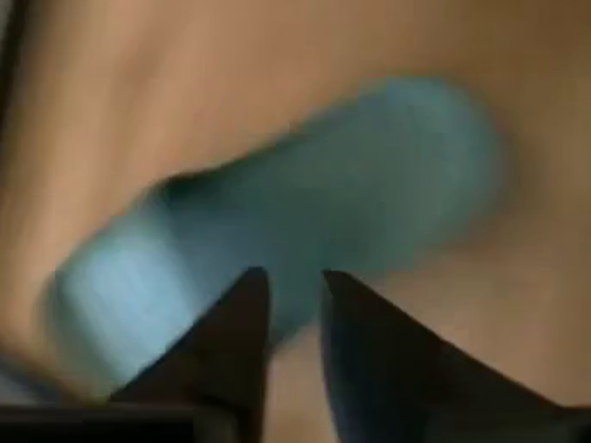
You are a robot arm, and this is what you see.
The photo places the spot at pixel x=66, y=62 at a depth of 33 cm.
As far as I can tell, the spot at pixel x=169, y=6 is 31 cm from the camera.
The scene depth at the spot at pixel x=231, y=264 is 24 cm.
The camera sees the spot at pixel x=572, y=386 at a depth of 27 cm.
